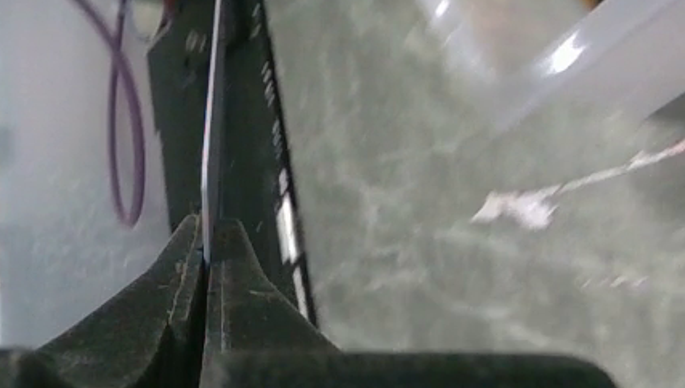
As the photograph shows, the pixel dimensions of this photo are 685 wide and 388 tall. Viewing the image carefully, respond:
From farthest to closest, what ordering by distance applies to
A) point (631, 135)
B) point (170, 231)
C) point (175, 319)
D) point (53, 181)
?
point (53, 181) > point (170, 231) > point (631, 135) > point (175, 319)

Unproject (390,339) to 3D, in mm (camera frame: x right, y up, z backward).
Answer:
(20, -64, -321)

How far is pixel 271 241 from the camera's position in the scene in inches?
15.14

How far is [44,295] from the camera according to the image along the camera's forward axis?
24.99 inches

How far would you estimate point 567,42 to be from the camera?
0.175 metres

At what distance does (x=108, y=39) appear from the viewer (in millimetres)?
554

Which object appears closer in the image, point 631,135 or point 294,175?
point 631,135

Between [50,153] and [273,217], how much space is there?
36.0cm

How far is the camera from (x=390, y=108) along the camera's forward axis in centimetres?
32.7

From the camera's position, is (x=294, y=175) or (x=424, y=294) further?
(x=294, y=175)

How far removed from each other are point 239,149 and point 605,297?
22.5 cm

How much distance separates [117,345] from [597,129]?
215mm

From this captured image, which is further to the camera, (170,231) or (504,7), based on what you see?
(170,231)

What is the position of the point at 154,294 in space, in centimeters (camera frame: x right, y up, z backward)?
(-2.7, -1.4, -9.6)

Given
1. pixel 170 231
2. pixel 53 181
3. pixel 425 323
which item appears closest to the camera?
pixel 425 323

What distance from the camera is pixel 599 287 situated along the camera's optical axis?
0.254m

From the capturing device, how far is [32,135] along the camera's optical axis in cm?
68.5

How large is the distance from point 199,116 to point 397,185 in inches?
6.75

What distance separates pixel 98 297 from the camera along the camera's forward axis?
21.43 inches

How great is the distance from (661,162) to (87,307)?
456 millimetres

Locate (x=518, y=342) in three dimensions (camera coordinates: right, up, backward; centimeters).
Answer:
(6.4, -5.5, -27.6)

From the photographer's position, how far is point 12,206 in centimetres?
71.9

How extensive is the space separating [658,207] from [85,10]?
1.697 ft
